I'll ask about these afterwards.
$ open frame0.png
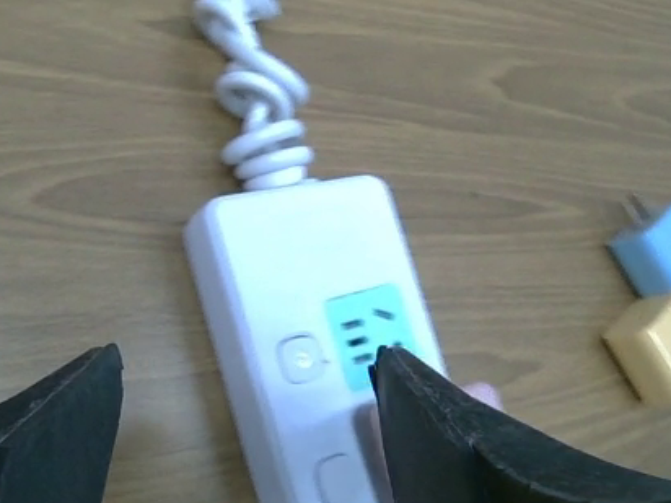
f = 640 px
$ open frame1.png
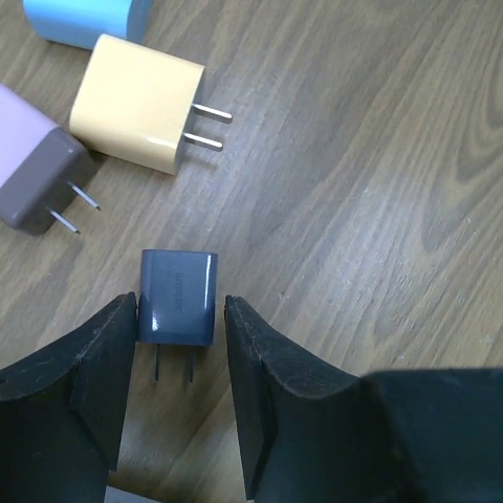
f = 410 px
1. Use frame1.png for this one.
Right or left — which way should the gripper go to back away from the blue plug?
right
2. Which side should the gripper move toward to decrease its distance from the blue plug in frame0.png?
right
